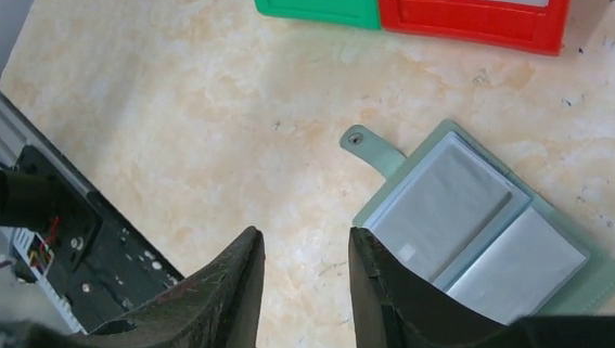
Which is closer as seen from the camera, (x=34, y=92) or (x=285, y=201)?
(x=285, y=201)

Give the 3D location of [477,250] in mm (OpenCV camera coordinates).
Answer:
(108, 49, 294)

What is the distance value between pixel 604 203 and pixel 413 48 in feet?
0.550

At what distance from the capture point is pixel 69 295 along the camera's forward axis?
51.4 cm

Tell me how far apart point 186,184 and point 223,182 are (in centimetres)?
4.9

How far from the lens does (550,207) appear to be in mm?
281

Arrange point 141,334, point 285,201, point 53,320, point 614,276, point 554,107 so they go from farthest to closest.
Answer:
point 53,320 > point 285,201 > point 554,107 > point 614,276 > point 141,334

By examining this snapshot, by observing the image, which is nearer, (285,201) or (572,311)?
(572,311)

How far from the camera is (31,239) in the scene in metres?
0.582

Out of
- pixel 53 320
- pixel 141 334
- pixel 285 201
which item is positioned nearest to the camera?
pixel 141 334

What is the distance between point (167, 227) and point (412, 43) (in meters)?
0.285

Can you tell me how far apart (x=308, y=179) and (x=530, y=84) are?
0.584 feet

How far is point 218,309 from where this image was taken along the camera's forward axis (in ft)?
0.278

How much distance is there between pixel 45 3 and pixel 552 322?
0.786 meters

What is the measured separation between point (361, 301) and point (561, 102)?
0.246 meters

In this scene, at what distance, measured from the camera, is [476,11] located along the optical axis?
0.927ft

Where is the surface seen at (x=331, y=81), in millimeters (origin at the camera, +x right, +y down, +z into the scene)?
(20, -76, 385)

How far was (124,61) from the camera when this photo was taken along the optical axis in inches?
21.39

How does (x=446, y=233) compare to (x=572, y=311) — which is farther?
(x=446, y=233)

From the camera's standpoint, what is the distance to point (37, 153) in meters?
0.596

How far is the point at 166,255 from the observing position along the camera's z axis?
0.456m

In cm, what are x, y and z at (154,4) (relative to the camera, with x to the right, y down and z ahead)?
(-17.2, -19.1, 53.1)

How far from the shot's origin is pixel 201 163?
450 mm
